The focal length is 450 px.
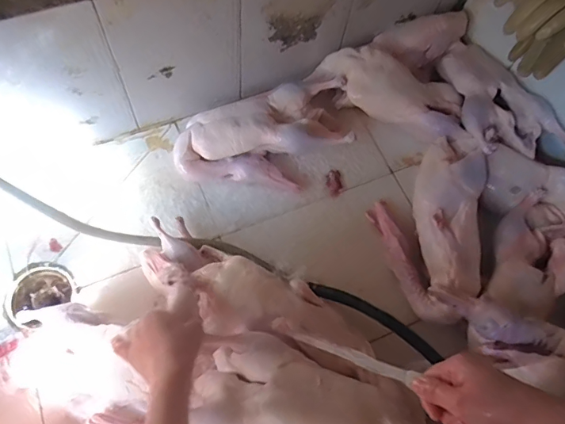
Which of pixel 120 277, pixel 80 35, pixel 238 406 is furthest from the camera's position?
pixel 120 277

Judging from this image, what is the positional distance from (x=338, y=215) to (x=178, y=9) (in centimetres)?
40.7

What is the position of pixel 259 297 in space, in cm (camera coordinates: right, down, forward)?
(-3.0, 11.0, 58.0)

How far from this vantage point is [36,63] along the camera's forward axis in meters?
0.604

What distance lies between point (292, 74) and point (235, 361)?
0.535m

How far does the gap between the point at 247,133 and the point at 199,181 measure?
121 mm

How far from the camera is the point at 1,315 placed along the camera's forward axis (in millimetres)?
688

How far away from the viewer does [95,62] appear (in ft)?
2.102

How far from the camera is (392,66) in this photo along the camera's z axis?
78.8cm

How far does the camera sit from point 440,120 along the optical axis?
0.782m

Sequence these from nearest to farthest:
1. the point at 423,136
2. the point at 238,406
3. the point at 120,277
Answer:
1. the point at 238,406
2. the point at 120,277
3. the point at 423,136

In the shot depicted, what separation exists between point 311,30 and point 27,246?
59.9 cm

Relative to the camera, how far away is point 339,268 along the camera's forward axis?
753 millimetres

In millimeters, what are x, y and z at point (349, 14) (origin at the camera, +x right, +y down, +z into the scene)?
(114, -336, 781)

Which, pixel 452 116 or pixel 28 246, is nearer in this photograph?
pixel 28 246

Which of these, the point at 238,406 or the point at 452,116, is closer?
the point at 238,406

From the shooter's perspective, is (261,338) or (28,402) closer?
(261,338)

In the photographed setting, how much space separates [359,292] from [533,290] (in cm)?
24.2

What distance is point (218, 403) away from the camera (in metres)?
0.502

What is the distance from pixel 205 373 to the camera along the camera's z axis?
55.8 cm

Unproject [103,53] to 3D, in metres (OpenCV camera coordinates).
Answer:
(-0.255, -0.225, 0.634)

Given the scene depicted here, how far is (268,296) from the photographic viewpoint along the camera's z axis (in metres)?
0.581

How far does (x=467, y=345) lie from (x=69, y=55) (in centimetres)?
69.2
